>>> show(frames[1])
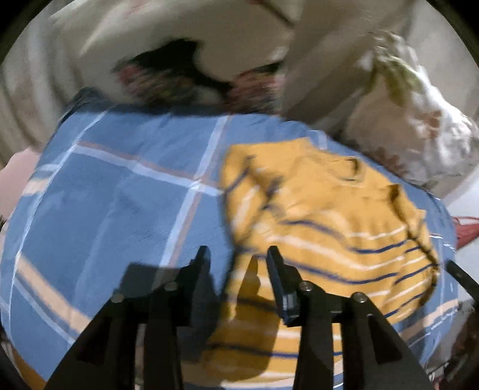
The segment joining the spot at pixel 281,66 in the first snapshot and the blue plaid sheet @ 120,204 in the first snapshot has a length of 28 centimeters.
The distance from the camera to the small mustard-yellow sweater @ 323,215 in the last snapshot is 20 centimeters.
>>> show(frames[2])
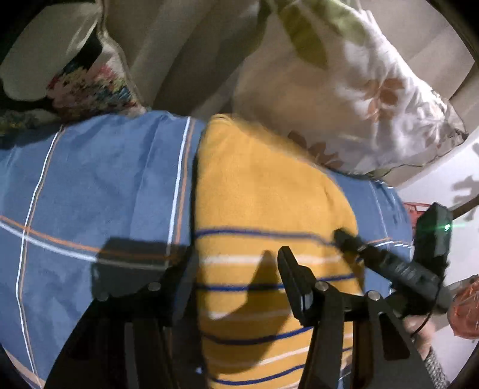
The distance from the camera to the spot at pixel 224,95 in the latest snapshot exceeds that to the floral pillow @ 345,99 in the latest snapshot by 8 centimeters.
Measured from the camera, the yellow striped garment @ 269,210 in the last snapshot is 15 centimeters away.
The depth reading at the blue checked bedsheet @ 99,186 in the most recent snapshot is 15 centimeters.
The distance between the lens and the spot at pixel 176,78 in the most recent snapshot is 20 centimeters.
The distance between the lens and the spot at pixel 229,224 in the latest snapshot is 13 centimeters.
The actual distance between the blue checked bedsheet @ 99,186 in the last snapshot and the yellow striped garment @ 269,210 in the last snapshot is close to 17 centimeters.
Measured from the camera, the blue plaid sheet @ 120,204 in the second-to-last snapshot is 18 centimeters away.
